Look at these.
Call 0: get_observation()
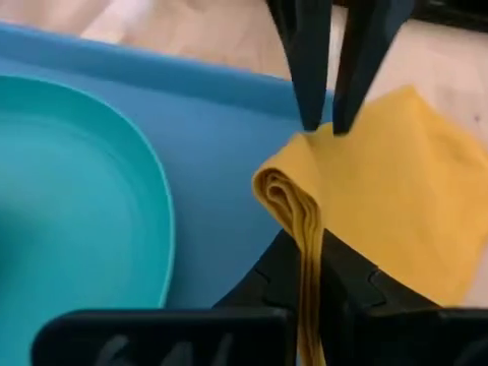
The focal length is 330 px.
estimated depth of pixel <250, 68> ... 0.292 m.
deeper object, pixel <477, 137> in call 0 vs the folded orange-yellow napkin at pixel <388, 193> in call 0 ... Pixel <477, 137> in call 0.
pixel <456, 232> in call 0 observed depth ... 0.193 m.
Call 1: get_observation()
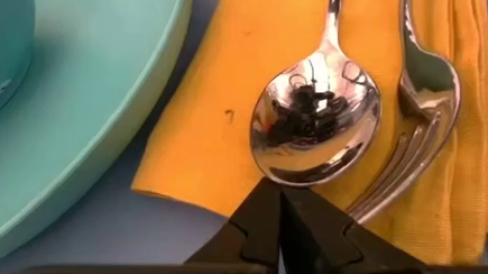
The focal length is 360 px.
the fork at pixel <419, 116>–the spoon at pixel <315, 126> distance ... 0.035 m.
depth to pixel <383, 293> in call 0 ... 0.061 m.
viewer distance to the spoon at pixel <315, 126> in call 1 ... 0.112 m.
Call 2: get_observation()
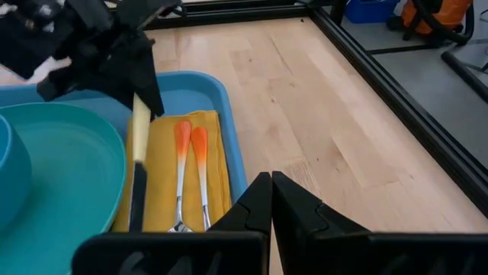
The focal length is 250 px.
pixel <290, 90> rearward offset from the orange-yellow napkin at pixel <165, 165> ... 0.101 m.
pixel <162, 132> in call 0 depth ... 0.246 m.
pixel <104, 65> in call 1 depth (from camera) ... 0.189 m.
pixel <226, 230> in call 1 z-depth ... 0.071 m.
